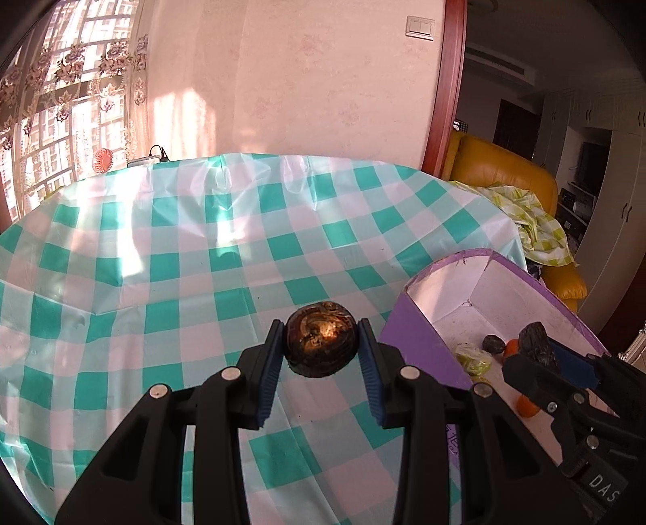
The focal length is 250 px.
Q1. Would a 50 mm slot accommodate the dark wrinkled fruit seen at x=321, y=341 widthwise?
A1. Yes

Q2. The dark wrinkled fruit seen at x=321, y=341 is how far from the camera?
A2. ~0.104 m

